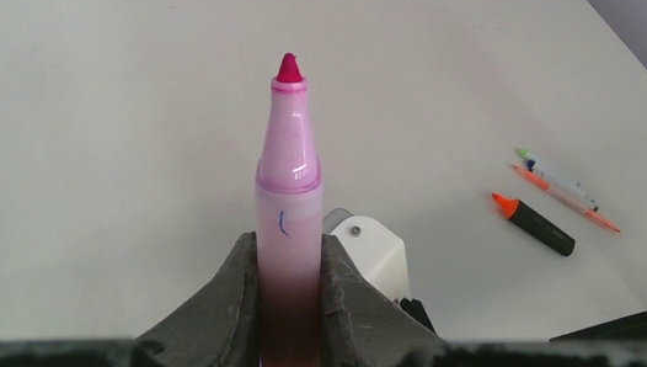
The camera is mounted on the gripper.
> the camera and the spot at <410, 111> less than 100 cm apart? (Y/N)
Y
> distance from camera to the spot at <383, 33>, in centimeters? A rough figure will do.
66 cm.
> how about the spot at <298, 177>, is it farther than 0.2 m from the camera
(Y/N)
N
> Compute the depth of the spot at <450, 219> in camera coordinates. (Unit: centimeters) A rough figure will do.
The depth is 54 cm.
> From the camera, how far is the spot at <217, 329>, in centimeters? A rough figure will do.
Looks like 8 cm.
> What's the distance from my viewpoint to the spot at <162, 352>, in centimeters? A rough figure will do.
About 7 cm.
